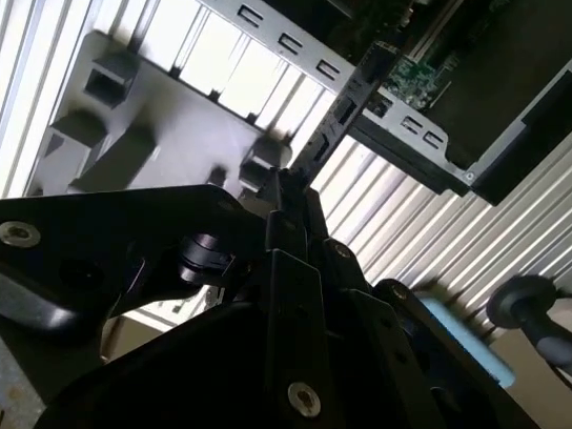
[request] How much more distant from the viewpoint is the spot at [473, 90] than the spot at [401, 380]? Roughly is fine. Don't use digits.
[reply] Two hundred thirty-four millimetres.
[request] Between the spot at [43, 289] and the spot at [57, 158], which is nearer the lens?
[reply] The spot at [43, 289].
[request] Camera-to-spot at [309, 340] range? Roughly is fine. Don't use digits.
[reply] Seventy-five millimetres.
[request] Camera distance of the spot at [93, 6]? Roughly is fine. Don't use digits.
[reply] Three hundred thirty-eight millimetres.
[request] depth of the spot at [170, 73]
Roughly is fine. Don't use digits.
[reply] Three hundred sixty-six millimetres.
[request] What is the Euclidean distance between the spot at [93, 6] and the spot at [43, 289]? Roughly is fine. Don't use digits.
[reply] Three hundred fifty-two millimetres.
